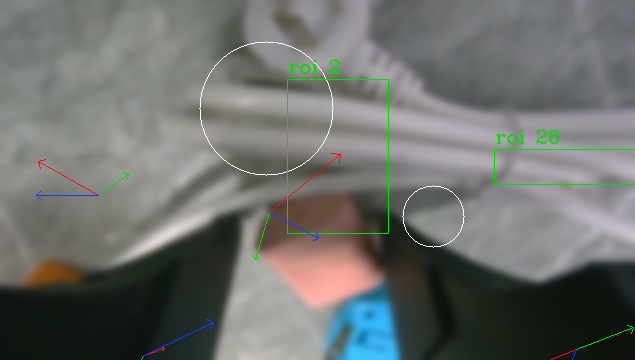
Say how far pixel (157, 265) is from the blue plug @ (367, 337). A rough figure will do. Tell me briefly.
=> About 5 in.
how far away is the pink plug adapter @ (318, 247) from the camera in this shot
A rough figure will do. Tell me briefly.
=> Maybe 5 in.
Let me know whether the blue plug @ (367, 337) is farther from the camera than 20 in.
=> no
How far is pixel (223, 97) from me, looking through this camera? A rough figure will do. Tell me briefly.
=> Roughly 3 in from the viewpoint.
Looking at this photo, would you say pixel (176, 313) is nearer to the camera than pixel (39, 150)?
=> yes
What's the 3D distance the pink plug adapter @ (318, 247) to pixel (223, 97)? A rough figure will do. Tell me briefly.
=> ~3 in
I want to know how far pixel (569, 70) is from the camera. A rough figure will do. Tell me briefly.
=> Close to 5 in.
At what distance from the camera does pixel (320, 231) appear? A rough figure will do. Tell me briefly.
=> Looks like 5 in.
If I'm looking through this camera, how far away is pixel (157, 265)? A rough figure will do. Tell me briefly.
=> Close to 3 in.
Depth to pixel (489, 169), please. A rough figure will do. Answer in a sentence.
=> I'd estimate 4 in.
